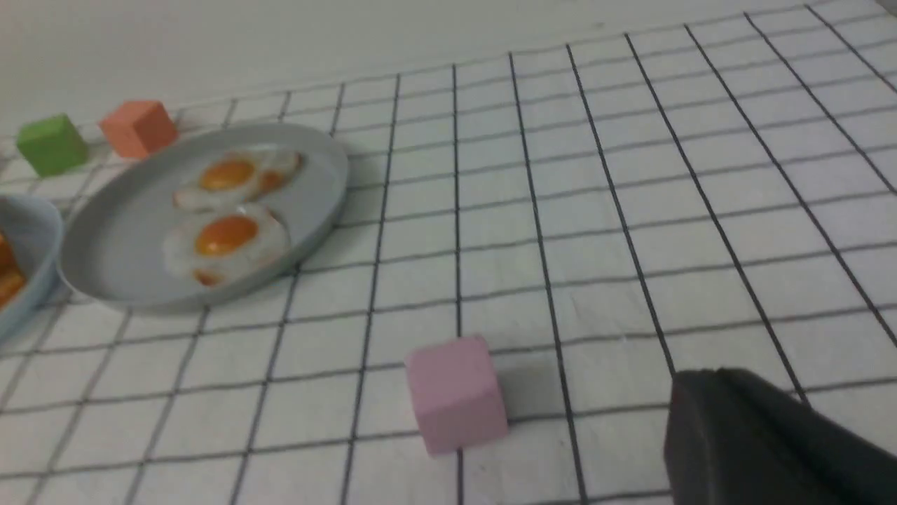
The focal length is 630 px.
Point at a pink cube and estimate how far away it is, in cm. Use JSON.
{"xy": [453, 381], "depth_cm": 25.1}
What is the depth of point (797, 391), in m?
0.264
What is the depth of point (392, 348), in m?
0.317
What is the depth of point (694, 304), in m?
0.307
